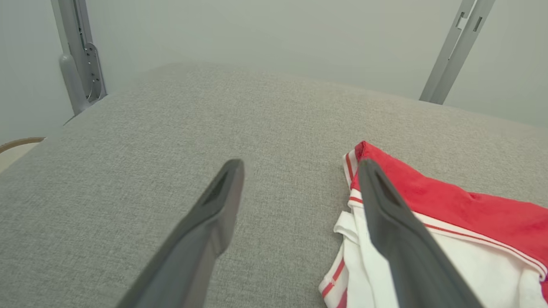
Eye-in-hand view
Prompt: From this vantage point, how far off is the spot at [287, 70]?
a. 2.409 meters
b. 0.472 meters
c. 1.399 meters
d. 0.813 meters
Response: d. 0.813 meters

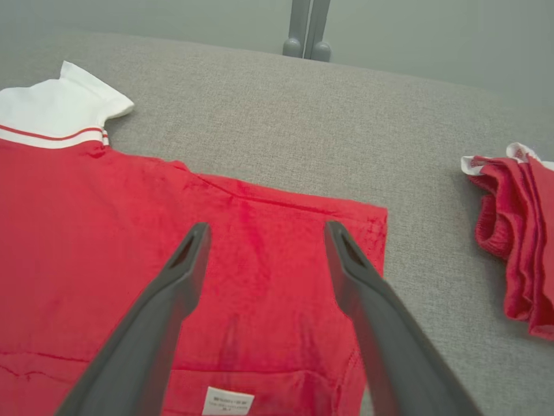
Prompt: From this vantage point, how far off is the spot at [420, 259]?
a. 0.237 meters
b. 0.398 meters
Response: a. 0.237 meters

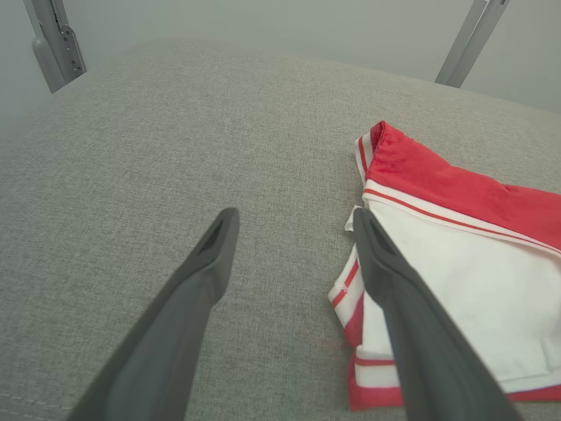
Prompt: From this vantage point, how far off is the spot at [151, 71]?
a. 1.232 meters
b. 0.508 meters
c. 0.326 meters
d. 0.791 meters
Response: c. 0.326 meters

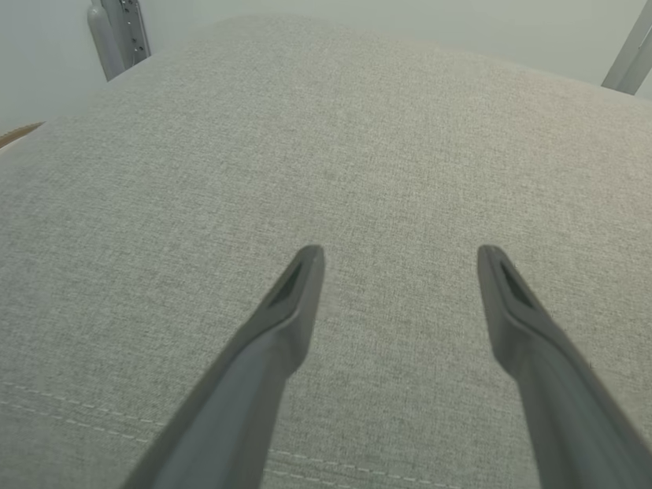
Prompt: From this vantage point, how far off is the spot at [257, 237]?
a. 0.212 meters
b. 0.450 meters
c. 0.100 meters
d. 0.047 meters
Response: a. 0.212 meters

